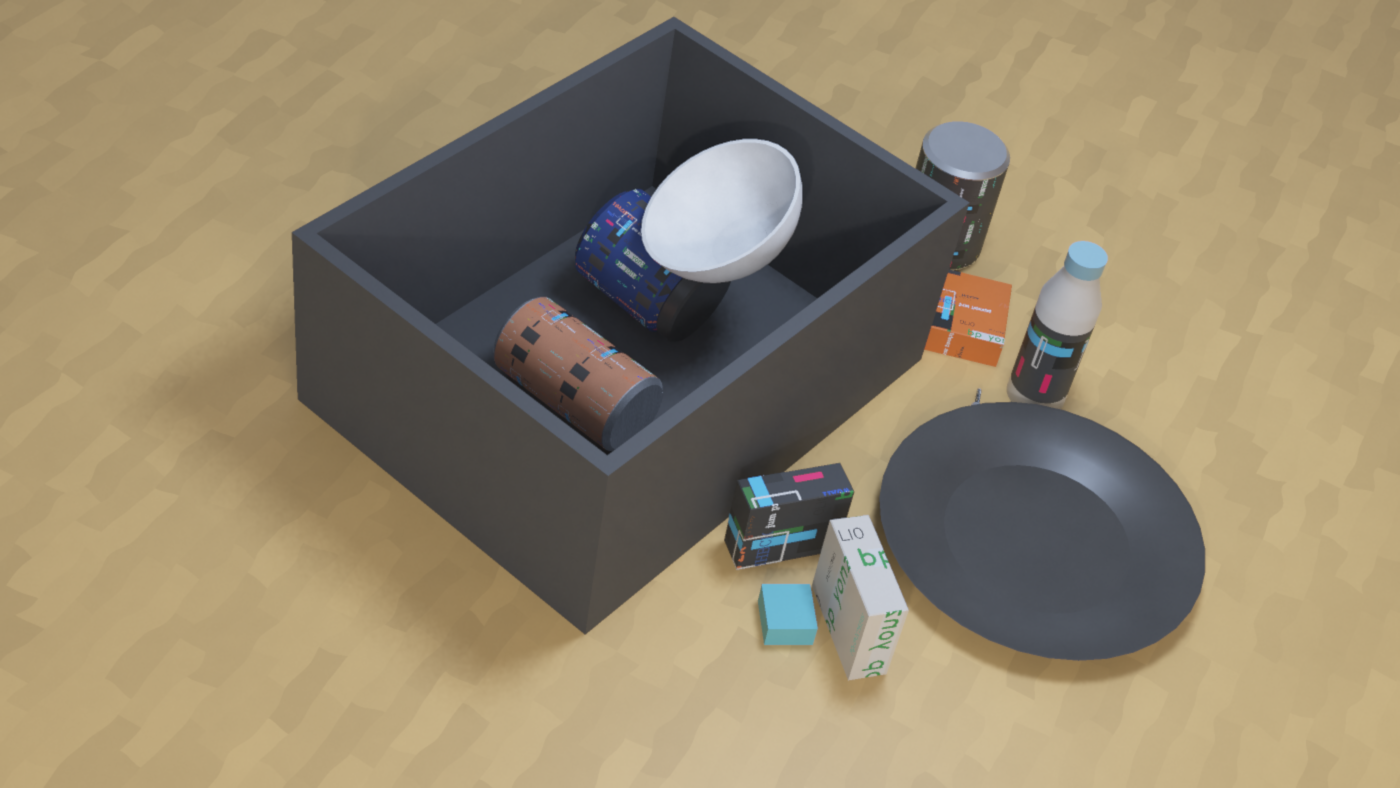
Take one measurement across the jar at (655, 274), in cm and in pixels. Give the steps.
Real size ≈ 12.2 cm
Edge pixels: (595, 214), (703, 322)
Size in pixels = sqrt((703 - 595)^2 + (322 - 214)^2) = 153 px
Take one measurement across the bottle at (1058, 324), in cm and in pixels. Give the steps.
Real size ≈ 4.8 cm
Edge pixels: (1032, 314), (1090, 336)
Size in pixels = sqrt((1090 - 1032)^2 + (336 - 314)^2) = 62 px
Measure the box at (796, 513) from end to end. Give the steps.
Real size ≈ 8.9 cm
Edge pixels: (727, 526), (850, 503)
Size in pixels = sqrt((850 - 727)^2 + (526 - 503)^2) = 125 px
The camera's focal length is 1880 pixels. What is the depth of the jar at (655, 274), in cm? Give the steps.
Depth = focal length * real size / size in pixels = 1880 * 12.2 / 153 = 149.9 cm
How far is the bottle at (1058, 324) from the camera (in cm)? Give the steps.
Depth = focal length * real size / size in pixels = 1880 * 4.8 / 62 = 145.5 cm
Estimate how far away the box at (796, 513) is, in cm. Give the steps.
Depth = focal length * real size / size in pixels = 1880 * 8.9 / 125 = 133.9 cm
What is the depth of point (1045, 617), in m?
1.364
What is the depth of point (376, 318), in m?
1.281
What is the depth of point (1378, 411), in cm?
156.8
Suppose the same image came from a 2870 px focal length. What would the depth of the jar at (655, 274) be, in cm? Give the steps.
Depth = focal length * real size / size in pixels = 2870 * 12.2 / 153 = 228.8 cm
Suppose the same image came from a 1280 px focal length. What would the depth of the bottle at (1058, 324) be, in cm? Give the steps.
Depth = focal length * real size / size in pixels = 1280 * 4.8 / 62 = 99.1 cm
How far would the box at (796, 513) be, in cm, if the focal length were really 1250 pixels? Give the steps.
Depth = focal length * real size / size in pixels = 1250 * 8.9 / 125 = 89.0 cm
